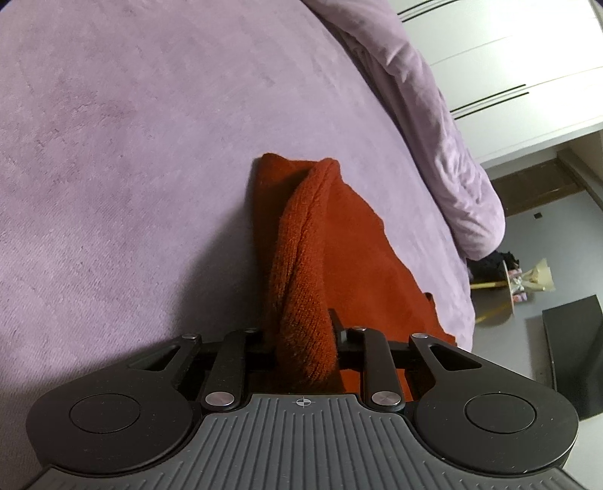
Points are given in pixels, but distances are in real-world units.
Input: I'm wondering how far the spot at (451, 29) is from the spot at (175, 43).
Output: 1999 mm
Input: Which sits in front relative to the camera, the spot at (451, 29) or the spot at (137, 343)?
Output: the spot at (137, 343)
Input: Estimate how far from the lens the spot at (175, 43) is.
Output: 154 mm
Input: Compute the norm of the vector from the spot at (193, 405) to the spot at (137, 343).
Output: 55 mm
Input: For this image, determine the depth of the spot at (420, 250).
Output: 452 mm
